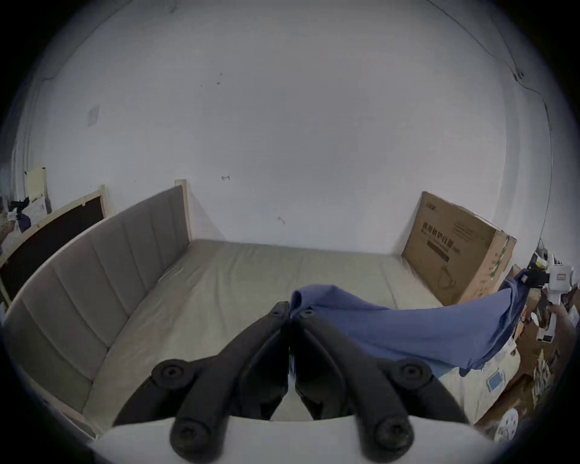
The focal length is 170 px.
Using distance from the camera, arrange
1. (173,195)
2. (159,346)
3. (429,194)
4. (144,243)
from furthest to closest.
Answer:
(429,194) > (173,195) > (144,243) > (159,346)

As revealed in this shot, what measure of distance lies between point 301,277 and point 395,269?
61.8 cm

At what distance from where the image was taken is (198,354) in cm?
39.2

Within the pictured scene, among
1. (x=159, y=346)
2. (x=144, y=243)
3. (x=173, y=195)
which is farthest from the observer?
(x=173, y=195)

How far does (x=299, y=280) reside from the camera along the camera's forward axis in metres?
0.787

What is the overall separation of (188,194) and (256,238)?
508mm

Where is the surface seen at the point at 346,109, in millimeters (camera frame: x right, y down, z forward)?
(293, -649, 723)

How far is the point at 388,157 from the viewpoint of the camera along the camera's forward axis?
0.835m

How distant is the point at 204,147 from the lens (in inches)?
31.03

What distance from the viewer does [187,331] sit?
0.455 meters

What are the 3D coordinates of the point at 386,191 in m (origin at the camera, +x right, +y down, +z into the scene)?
(0.586, -0.249, 0.927)

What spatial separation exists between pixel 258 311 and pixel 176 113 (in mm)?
1107

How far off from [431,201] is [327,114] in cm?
83.8

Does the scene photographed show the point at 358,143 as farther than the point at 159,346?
Yes

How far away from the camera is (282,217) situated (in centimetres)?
98.7

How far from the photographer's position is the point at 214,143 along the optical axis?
783mm

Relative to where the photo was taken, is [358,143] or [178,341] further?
[358,143]

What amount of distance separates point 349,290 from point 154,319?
2.748 feet

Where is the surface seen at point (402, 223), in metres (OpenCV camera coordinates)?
(0.771, -0.065, 1.024)

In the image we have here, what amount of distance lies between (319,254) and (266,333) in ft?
3.149

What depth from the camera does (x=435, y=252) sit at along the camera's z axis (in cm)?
79.0

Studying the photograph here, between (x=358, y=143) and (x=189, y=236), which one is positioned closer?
(x=358, y=143)

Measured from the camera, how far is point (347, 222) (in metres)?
1.007
